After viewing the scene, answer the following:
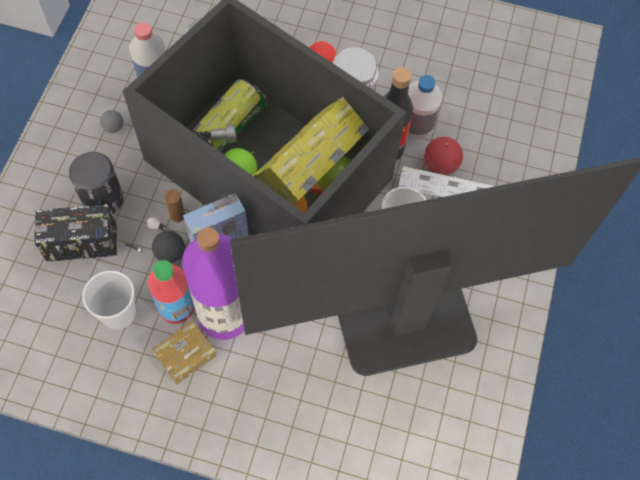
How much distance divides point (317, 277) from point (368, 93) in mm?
362

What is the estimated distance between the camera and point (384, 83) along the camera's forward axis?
1.67 m

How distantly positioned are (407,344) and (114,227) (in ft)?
1.79

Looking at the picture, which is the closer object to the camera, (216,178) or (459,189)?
(216,178)

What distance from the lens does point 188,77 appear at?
1.51 metres

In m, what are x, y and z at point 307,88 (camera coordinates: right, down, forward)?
(-0.022, -0.267, 1.513)

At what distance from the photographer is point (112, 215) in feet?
4.89

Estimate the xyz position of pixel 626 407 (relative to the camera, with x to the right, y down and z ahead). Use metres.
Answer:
(0.809, 0.442, 2.267)

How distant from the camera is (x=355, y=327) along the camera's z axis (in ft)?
4.75

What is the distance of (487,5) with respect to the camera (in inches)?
69.40

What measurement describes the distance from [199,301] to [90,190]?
0.30m

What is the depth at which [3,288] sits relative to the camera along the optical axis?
4.829ft

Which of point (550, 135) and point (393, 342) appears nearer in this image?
point (393, 342)

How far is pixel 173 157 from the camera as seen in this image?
1.47 m

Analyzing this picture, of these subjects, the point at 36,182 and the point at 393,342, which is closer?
the point at 393,342

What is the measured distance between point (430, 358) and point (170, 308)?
0.44 metres

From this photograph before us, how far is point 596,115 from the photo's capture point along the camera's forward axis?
8.716ft
